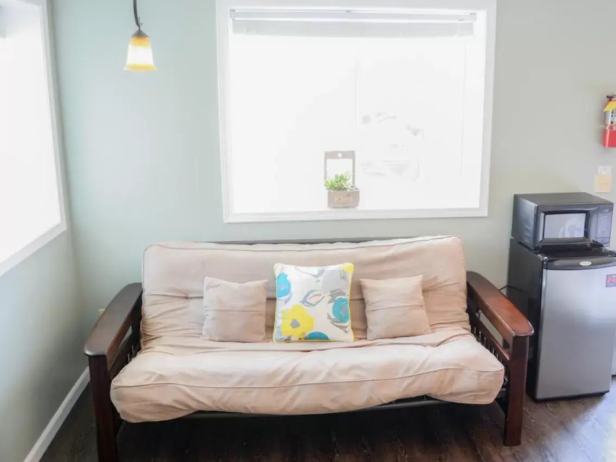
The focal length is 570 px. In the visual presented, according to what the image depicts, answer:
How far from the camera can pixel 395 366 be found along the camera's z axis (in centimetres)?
250

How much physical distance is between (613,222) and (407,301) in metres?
1.49

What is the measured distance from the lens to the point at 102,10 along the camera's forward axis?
2920mm

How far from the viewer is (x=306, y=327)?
2.76m

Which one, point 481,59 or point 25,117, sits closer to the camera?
point 25,117

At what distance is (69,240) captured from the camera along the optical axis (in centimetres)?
310

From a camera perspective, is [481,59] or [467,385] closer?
[467,385]

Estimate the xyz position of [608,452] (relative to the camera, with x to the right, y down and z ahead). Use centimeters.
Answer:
(136, 100, 260)

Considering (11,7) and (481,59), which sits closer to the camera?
(11,7)

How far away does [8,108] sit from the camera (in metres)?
2.57

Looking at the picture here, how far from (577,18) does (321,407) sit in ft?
8.18

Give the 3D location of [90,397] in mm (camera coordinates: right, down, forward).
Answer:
(-1188, 912, 3119)

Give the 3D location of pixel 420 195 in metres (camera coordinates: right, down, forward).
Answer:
(0.68, -0.22, 3.45)

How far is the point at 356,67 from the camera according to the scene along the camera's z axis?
10.7 feet

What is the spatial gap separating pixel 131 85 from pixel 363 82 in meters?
1.28

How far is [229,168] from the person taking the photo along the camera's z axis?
3.16 m

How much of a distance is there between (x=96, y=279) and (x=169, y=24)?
145 cm

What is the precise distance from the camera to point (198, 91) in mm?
3053

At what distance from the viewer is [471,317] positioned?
3082 millimetres

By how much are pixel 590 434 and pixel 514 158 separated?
1497 mm

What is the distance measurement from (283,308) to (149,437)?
88 cm
